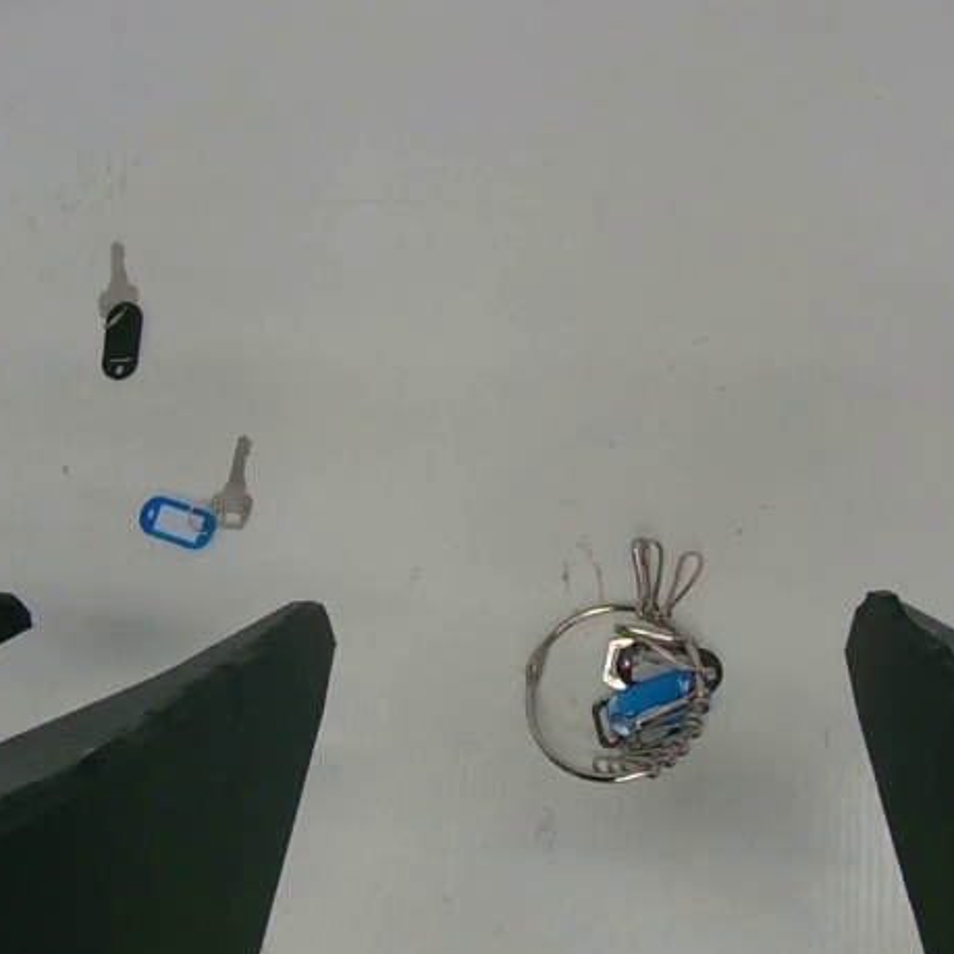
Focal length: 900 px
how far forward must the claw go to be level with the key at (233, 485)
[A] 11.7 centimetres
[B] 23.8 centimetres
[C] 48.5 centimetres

B

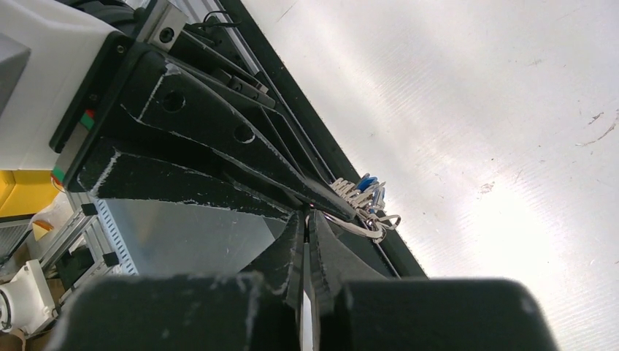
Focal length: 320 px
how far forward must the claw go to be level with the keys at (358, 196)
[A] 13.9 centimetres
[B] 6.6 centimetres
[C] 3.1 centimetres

B

